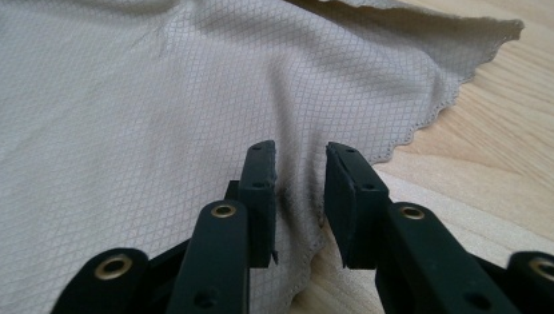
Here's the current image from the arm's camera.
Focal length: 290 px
How far away from the viewer does the spot at (353, 108) sit? I need it in cm. It's 11.5 cm away.
Tell me the distance from the viewpoint to the spot at (31, 102). I need it in cm. That's 12.8 cm.
How far is it from the spot at (118, 43) over to the spot at (353, 108)? I need it in cm. ~11.9 cm
what is distance of the spot at (325, 47) to the camera
I need it in cm. Estimated at 12.6 cm.
I'm checking: the spot at (497, 249) further than 22 cm from the camera? Yes or no? No
